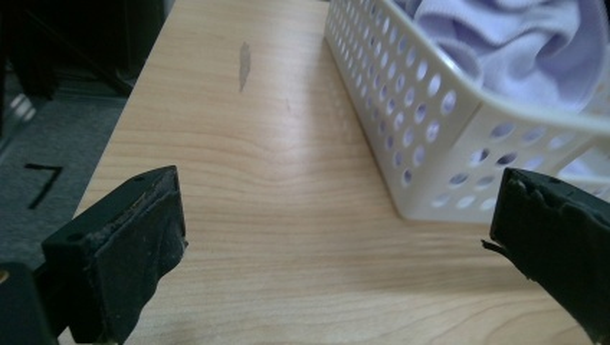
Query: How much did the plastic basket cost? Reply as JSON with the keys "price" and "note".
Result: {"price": null, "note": "The photo doesn't show what it cost, so I can't tell."}
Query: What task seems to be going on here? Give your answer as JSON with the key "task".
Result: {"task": "Probably putting fabric items into a container or taking them out, though the gripper isn't holding anything in view"}
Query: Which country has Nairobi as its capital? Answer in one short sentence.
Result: Nairobi is the capital of Kenya.
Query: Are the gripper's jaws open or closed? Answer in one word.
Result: Open
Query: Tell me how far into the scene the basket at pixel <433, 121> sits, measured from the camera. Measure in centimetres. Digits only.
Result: 15
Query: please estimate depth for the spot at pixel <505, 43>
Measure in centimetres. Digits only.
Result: 21
